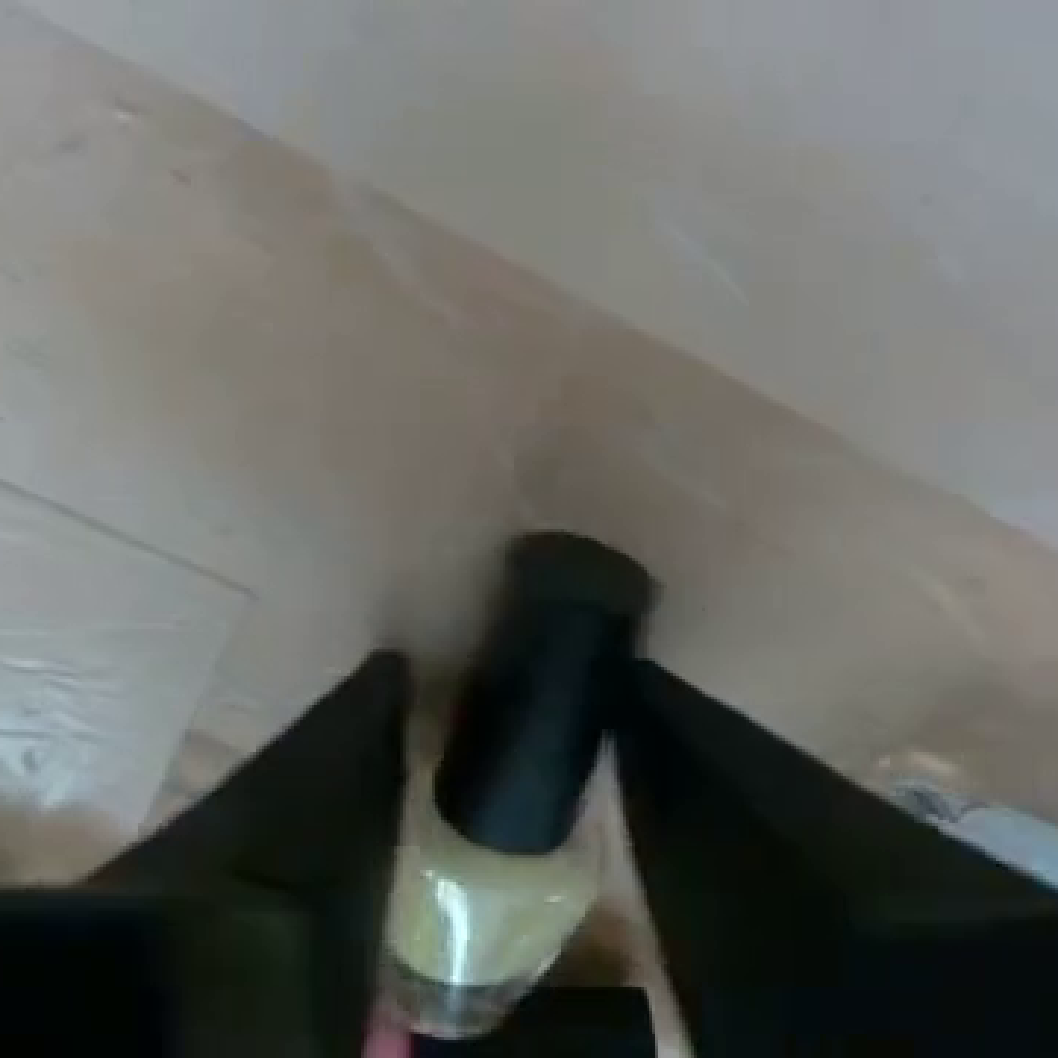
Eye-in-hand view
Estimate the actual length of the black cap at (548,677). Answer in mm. Best guess, 34 mm.
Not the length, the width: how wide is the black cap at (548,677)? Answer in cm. Around 1.4 cm, I'd say.
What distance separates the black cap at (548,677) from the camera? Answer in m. Around 0.097 m.
